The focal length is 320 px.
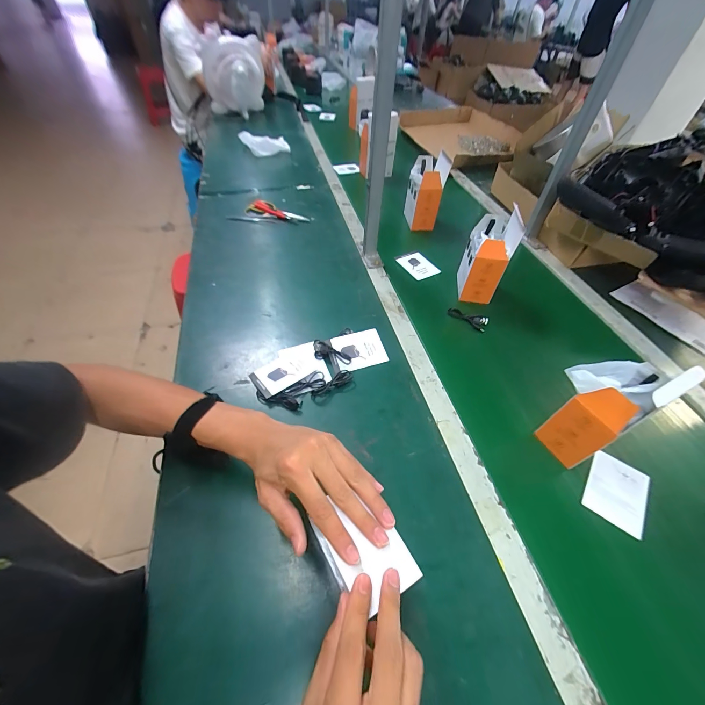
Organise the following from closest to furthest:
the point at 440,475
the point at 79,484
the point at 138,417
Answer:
1. the point at 138,417
2. the point at 440,475
3. the point at 79,484

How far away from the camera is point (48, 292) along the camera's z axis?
5.643 feet

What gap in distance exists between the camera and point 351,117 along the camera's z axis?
4.277 ft

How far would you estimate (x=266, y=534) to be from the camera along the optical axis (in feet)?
1.247

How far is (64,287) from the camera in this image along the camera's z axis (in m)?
1.728

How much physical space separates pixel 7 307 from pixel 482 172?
7.846 ft

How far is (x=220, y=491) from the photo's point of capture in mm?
406

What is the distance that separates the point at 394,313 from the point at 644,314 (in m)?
0.519

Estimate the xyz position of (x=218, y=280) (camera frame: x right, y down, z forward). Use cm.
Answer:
(-28.6, -15.4, 67.5)

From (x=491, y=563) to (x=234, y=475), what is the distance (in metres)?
0.335

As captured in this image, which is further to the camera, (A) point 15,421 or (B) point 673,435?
(B) point 673,435

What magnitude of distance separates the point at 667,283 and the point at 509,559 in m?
0.581

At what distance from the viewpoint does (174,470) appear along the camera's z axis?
1.343ft

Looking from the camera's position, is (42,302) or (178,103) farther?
(42,302)

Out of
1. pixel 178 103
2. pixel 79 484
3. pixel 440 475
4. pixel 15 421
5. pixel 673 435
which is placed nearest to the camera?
pixel 15 421

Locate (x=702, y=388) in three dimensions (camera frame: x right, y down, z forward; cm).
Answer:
(58.9, 6.1, 53.1)

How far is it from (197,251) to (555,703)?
890 mm

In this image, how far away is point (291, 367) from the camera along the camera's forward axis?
52.4 centimetres

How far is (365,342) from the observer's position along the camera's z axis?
0.565 metres

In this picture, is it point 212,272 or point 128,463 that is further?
point 128,463

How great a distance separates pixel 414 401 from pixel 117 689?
0.432 metres

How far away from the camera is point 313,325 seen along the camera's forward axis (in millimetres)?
597

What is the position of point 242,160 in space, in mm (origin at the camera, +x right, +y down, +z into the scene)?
(-393, -686, 1129)
